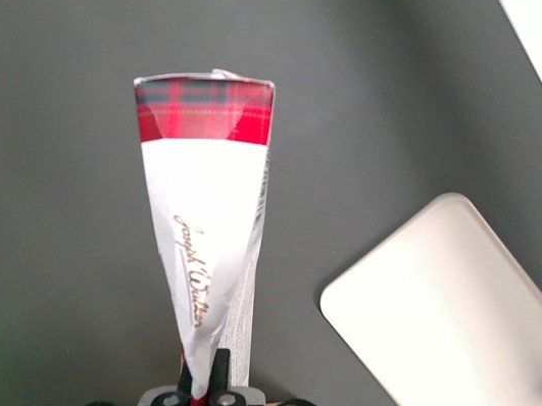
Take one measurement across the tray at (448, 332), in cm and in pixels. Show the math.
Actual size: about 27.0 cm
Edges: (388, 393), (530, 279)
Apparent size = sqrt((530 - 388)^2 + (393 - 279)^2) = 182 px
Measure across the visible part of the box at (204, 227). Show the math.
Actual size: about 9.8 cm
Edges: (204, 74), (204, 397)
Apparent size = 397 - 74 = 323 px
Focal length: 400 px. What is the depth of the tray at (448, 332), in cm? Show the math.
Depth = focal length * actual size / apparent size = 400 * 27.0 / 182 = 59.3 cm
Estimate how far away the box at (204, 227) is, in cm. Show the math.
Depth = focal length * actual size / apparent size = 400 * 9.8 / 323 = 12.1 cm
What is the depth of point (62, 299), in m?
0.62
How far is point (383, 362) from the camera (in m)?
0.61
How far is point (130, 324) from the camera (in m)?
0.62
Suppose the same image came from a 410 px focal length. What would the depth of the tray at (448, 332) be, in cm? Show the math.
Depth = focal length * actual size / apparent size = 410 * 27.0 / 182 = 60.8 cm
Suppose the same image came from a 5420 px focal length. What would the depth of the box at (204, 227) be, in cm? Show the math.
Depth = focal length * actual size / apparent size = 5420 * 9.8 / 323 = 164.4 cm
